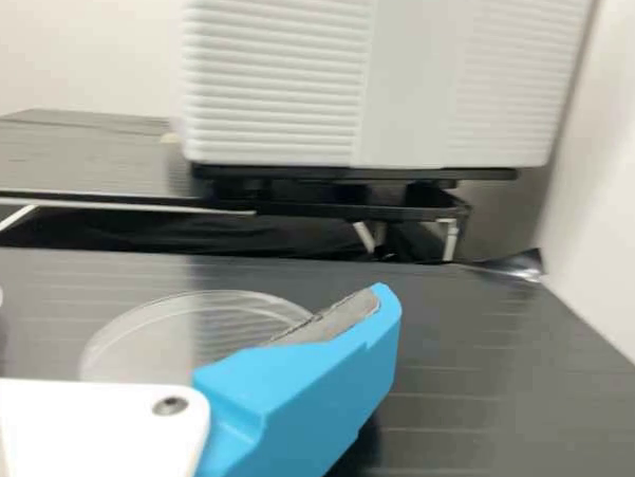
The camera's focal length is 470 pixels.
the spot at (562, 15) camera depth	14.2 in
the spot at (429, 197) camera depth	17.9 in
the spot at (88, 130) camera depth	27.2 in
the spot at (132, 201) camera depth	15.9 in
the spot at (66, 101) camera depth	37.1 in
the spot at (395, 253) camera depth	25.8 in
